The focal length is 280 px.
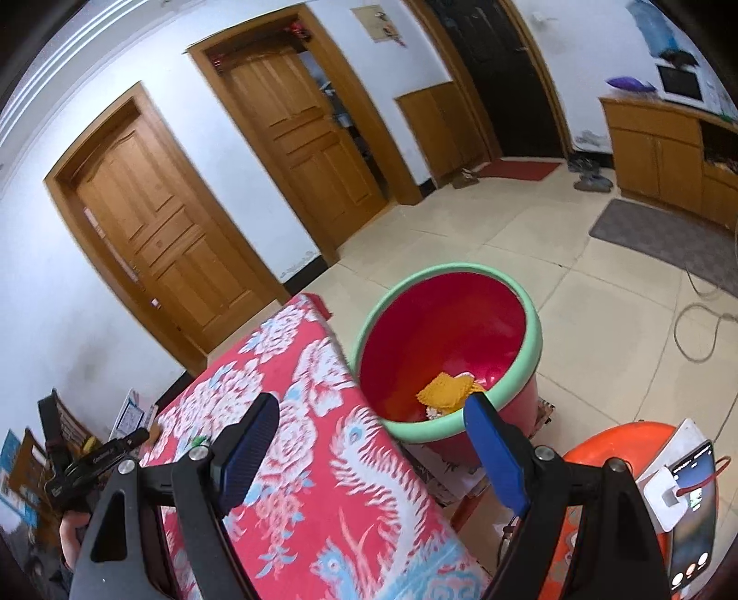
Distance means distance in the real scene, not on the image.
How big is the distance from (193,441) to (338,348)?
0.970ft

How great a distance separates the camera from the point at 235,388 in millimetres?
423

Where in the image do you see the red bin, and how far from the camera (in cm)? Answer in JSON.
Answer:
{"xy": [442, 333], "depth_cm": 45.6}

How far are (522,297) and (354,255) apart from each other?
1.790 meters

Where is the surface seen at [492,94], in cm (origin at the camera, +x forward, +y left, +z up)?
(174.5, -109.5, 202.4)

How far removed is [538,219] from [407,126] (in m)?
1.339

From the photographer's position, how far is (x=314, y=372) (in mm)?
355

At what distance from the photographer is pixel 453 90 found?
183.2 cm

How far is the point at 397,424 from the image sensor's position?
0.259 m

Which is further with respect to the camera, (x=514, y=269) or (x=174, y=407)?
(x=514, y=269)

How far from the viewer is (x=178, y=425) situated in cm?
43.5

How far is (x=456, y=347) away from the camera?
0.478 metres

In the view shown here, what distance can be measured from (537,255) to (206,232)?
2.050 metres

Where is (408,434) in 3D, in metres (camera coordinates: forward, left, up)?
(0.246, -0.036, -0.105)

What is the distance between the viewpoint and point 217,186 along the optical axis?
1.470 meters

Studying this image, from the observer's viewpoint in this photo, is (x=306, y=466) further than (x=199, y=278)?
No

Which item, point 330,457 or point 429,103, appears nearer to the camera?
point 330,457

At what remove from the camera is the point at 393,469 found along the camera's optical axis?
0.210 m
